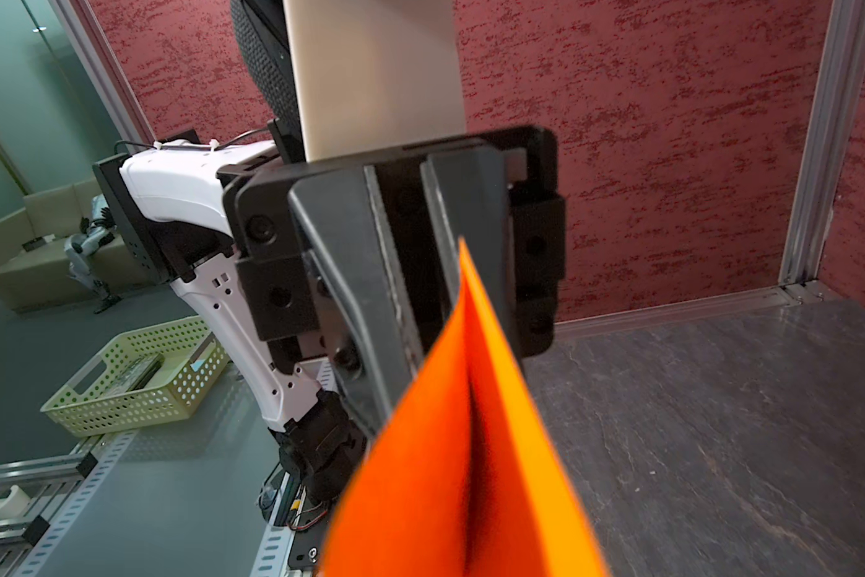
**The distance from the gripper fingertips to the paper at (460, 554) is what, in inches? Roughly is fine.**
1 inch

